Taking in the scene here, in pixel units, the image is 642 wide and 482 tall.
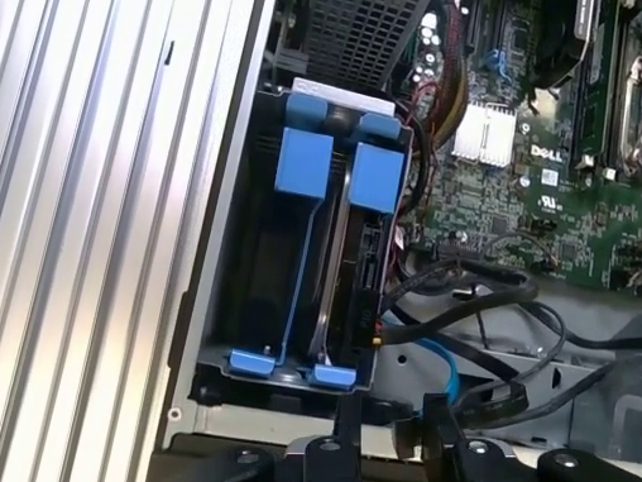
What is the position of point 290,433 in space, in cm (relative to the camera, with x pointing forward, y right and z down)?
(17.6, -1.1, 6.8)

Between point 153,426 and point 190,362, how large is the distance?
181 mm

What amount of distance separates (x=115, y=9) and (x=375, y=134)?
0.26 meters

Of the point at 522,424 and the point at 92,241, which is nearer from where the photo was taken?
the point at 522,424

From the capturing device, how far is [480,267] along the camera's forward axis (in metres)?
0.34

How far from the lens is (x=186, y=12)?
1.242 ft

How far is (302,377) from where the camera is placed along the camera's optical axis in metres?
0.20

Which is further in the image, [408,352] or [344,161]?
[408,352]

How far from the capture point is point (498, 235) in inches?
13.71

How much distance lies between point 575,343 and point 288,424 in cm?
24.8

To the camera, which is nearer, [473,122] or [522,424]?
[522,424]

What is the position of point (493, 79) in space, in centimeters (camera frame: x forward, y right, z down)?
(37.1, 12.9, -12.1)

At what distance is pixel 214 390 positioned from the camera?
18.0 centimetres

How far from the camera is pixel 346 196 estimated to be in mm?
208

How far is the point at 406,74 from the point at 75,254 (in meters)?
0.26

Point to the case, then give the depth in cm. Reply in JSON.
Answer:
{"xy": [221, 428], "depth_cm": 17.3}

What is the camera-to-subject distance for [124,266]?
0.34 meters

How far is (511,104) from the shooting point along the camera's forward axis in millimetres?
369
